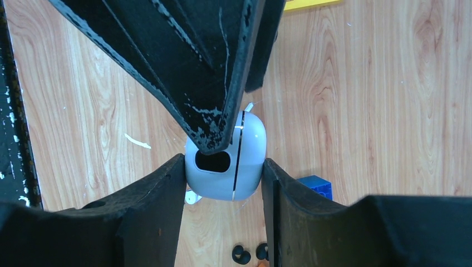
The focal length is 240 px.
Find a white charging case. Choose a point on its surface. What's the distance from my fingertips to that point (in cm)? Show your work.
Where the fingertips would meet: pixel (224, 161), depth ≈ 14.9 cm
White charging case: pixel (223, 173), depth ≈ 12.7 cm
Forward = object depth - fingertip depth = 12.7 - 14.9 = -2.2 cm
Right of the fingertips ≈ 0.1 cm
Down from the fingertips ≈ 0.4 cm
Total distance = √(forward² + right² + down²) = √((-2.2)² + 0.1² + 0.4²) = 2.2 cm
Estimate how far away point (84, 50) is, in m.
0.263
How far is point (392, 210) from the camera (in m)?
0.033
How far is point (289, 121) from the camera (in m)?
0.327
